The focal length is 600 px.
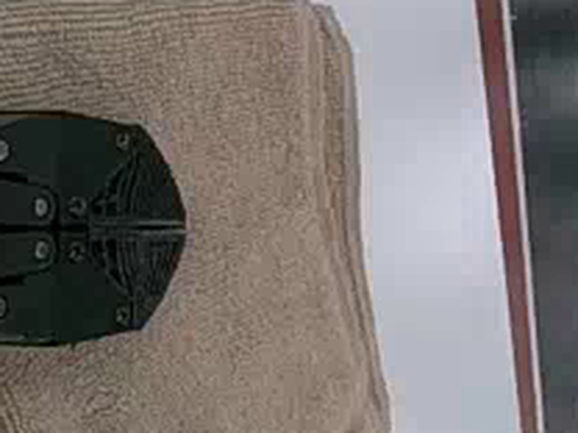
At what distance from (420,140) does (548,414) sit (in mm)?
3497

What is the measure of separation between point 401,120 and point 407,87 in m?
0.02

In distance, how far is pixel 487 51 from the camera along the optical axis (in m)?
2.55

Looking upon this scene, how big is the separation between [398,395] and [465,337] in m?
0.10

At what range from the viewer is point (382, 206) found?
0.33m

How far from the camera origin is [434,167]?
38.1 centimetres

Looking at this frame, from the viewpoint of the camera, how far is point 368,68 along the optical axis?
1.045ft

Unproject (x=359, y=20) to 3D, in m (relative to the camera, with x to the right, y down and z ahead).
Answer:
(0.037, -0.102, 0.312)

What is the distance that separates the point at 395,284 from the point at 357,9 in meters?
0.15

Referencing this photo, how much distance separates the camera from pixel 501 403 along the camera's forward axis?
477mm

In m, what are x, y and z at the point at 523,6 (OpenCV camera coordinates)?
(1.189, -1.069, 2.922)

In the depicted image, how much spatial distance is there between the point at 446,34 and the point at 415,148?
3.50 inches

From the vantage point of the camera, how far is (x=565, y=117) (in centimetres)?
354.0

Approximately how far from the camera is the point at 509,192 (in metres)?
2.77

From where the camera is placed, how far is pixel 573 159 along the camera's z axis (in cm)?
370.7

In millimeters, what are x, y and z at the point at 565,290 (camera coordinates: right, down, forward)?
(1733, 463, 3556)

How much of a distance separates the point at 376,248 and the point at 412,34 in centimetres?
13.2

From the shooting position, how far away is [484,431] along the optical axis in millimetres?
450
